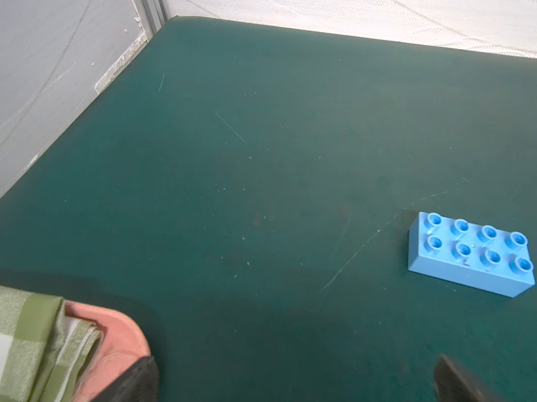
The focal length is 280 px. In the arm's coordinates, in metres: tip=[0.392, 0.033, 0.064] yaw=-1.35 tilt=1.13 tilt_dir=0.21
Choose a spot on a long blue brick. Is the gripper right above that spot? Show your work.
Long blue brick: pixel (475, 255)
Spot straight below the gripper: (294, 400)
Error right in the picture ≈ 0.106 m
Error up in the picture ≈ 0.065 m
Picture right, in the arm's axes = (cos(yaw), sin(yaw)) = (cos(-1.35), sin(-1.35)) = (0.219, -0.976)
Picture up, in the arm's axes = (-sin(yaw), cos(yaw)) = (0.976, 0.219)
Move = error right * picture right + error up * picture up = 0.106 * (0.219, -0.976) + 0.065 * (0.976, 0.219) = (0.087, -0.089) m
Goal = tip + move = (0.392, 0.033) + (0.087, -0.089) = (0.479, -0.056) m
Length of the move = sqrt(0.087^2 + (-0.089)^2) = 0.124 m
Lined up (within 0.02 m)? 0.124 >= 0.02, so no
